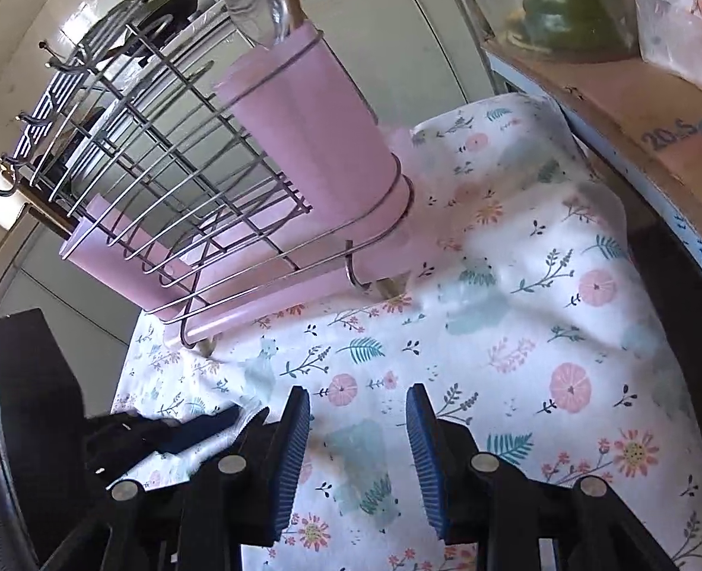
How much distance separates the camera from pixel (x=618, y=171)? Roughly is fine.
About 21 centimeters.
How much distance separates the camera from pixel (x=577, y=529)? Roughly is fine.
About 5 centimeters.
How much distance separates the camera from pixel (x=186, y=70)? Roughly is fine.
About 75 centimeters.
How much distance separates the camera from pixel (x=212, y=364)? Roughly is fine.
About 29 centimeters.
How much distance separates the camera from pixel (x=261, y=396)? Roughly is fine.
About 25 centimeters.
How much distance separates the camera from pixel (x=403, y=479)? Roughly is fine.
About 16 centimeters.
